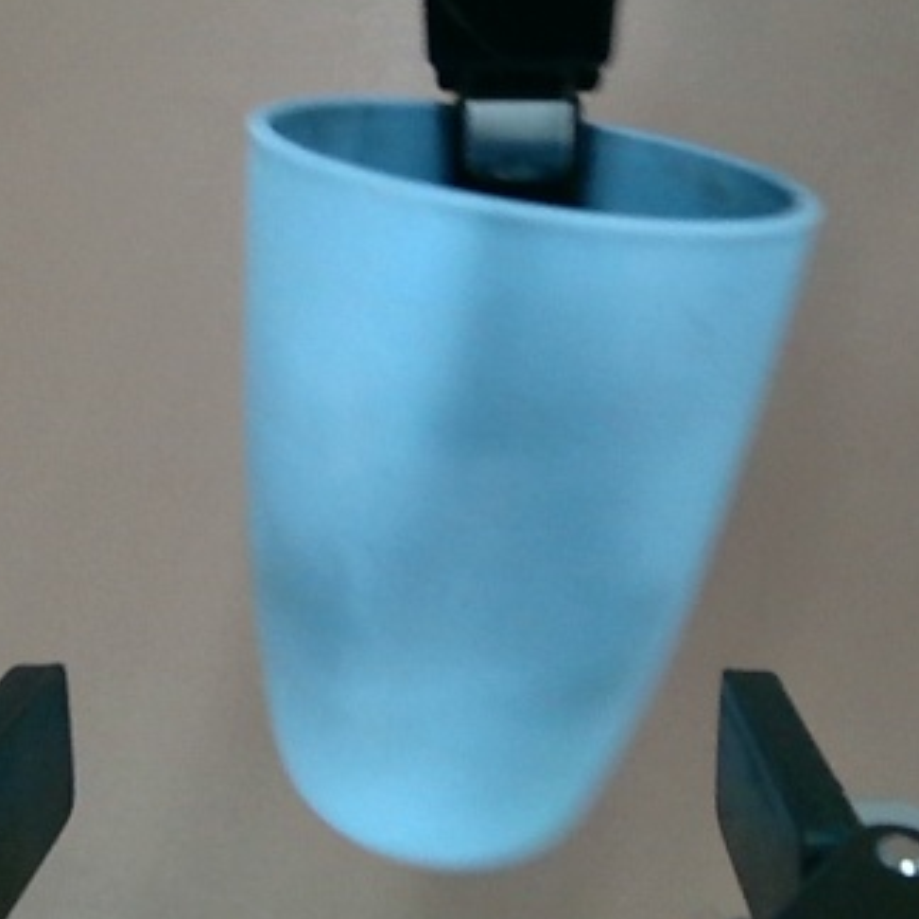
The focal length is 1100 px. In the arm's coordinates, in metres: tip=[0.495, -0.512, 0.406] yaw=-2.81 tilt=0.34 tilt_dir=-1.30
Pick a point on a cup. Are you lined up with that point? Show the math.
Cup: pixel (506, 392)
Going straight down, the gripper lands at: (409, 696)
Offset right in the picture ≈ 0.020 m
Offset up in the picture ≈ 0.057 m
Picture right, in the arm's axes = (cos(yaw), sin(yaw)) = (cos(-2.81), sin(-2.81)) = (-0.946, -0.326)
Picture up, in the arm's axes = (-sin(yaw), cos(yaw)) = (0.326, -0.946)
Move = offset right × picture right + offset up × picture up = 0.020 × (-0.946, -0.326) + 0.057 × (0.326, -0.946) = (0.000, -0.060) m
Goal = tip + move = (0.495, -0.512) + (0.000, -0.060) = (0.495, -0.572) m
Length of the move = √(0.000² + (-0.060)²) = 0.060 m
Lined up (within 0.02 m)? 0.060 ≥ 0.02, so no
